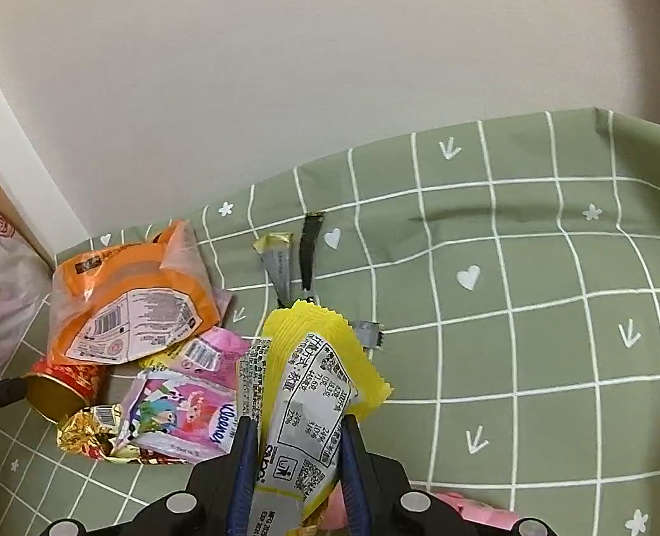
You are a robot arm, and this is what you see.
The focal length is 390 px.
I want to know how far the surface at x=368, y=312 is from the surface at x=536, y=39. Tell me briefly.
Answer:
I'd say 22.4 centimetres.
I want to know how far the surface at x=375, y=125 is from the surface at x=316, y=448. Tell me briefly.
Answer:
I'd say 23.3 centimetres.
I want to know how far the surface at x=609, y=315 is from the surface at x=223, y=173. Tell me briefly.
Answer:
I'd say 30.4 centimetres.
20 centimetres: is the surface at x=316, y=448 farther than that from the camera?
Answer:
No
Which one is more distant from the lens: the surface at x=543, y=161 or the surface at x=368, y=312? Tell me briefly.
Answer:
I think the surface at x=368, y=312.
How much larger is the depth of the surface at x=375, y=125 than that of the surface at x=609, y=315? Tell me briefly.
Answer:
Close to 9.7 centimetres.
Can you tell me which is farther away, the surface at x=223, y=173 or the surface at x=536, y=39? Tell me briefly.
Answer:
The surface at x=223, y=173, by depth.
